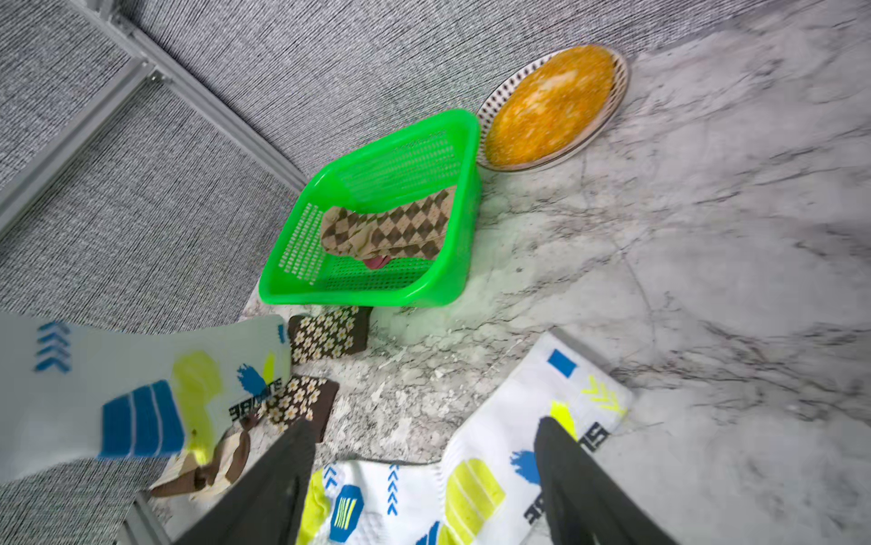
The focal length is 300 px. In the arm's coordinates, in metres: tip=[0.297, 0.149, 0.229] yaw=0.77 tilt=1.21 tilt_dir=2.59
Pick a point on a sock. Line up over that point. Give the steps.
Sock: pixel (464, 500)
Spot straight below the gripper: (578, 491)
Error right in the picture ≈ -0.095 m
Error up in the picture ≈ -0.004 m
Picture right, in the arm's axes = (cos(yaw), sin(yaw)) = (cos(0.77), sin(0.77)) = (0.718, 0.696)
Picture up, in the arm's axes = (-sin(yaw), cos(yaw)) = (-0.696, 0.718)
Move = error right × picture right + error up × picture up = -0.095 × (0.718, 0.696) + (-0.004) × (-0.696, 0.718) = (-0.065, -0.069) m
Goal = tip + move = (0.297, 0.149) + (-0.065, -0.069) = (0.232, 0.080) m
Distance to move = √((-0.065)² + (-0.069)²) = 0.095 m
Lined up already (within 0.02 m)? 0.095 ≥ 0.02, so no
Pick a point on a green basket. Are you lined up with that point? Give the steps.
Green basket: pixel (422, 160)
Spot straight below the gripper: (578, 491)
Error right in the picture ≈ -0.100 m
Error up in the picture ≈ 0.399 m
Picture right, in the arm's axes = (cos(yaw), sin(yaw)) = (cos(0.77), sin(0.77)) = (0.718, 0.696)
Picture up, in the arm's axes = (-sin(yaw), cos(yaw)) = (-0.696, 0.718)
Move = error right × picture right + error up × picture up = -0.100 × (0.718, 0.696) + 0.399 × (-0.696, 0.718) = (-0.350, 0.217) m
Goal = tip + move = (0.297, 0.149) + (-0.350, 0.217) = (-0.053, 0.366) m
Distance to move = √((-0.350)² + 0.217²) = 0.412 m
Lined up (within 0.02 m)? 0.412 ≥ 0.02, so no
